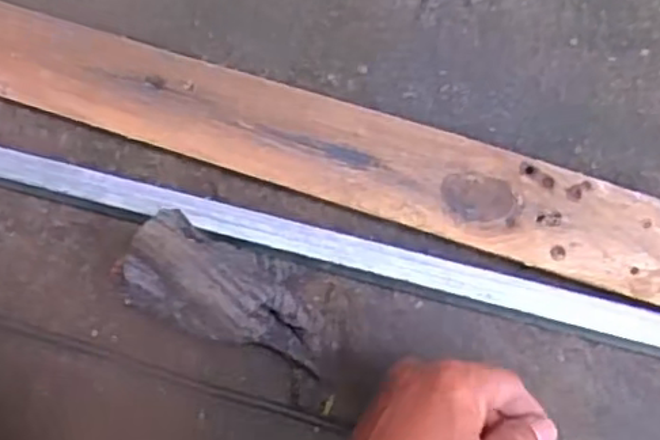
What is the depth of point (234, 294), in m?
0.42
